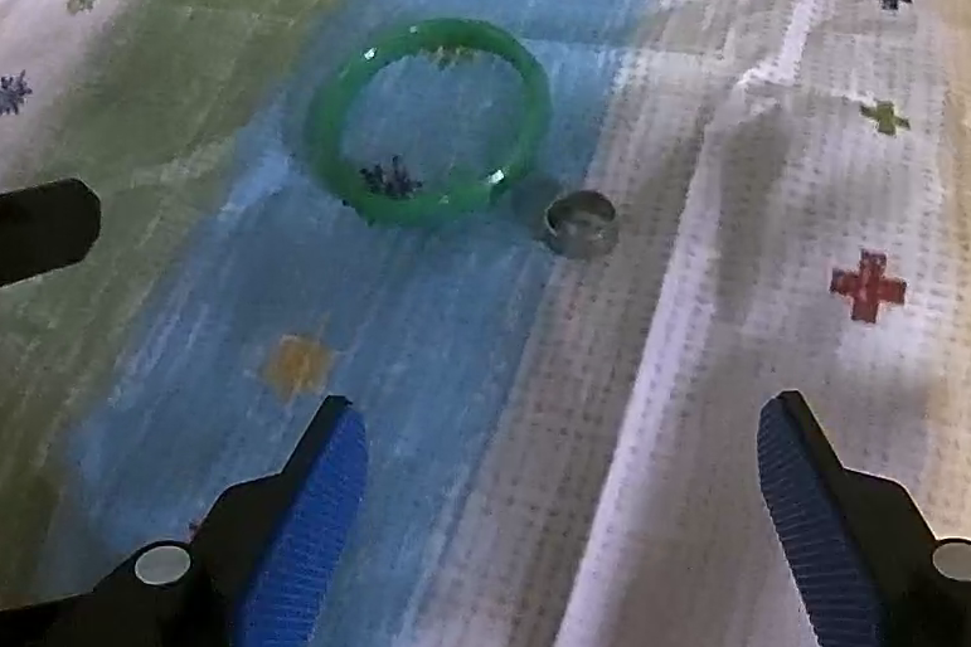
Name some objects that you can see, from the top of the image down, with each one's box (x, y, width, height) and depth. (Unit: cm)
- green bangle: [306, 18, 243, 207], 24.4 cm
- silver metal ring: [542, 189, 76, 72], 21.0 cm

